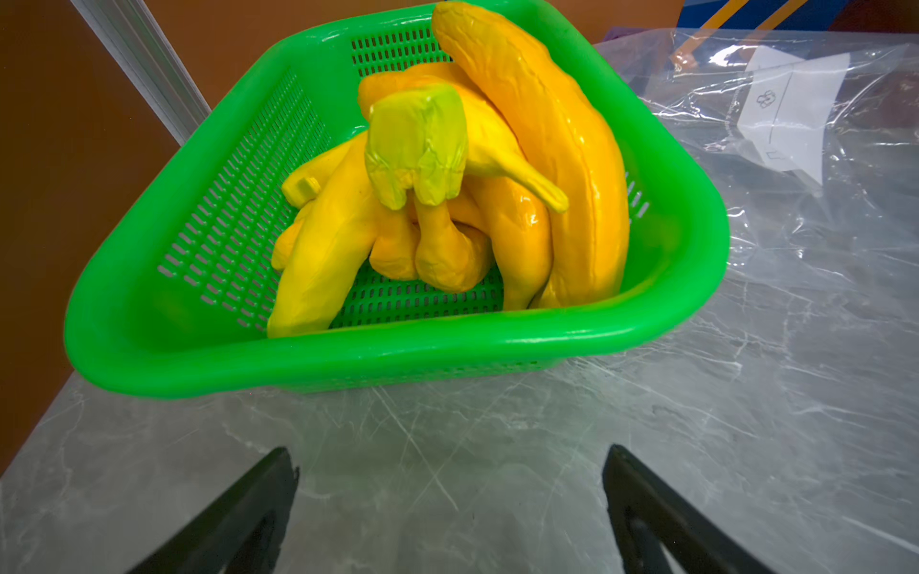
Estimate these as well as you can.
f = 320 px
Q: Am I, at my fingertips, closer than 8.4 centimetres to the green basket at <173, 293>?
A: No.
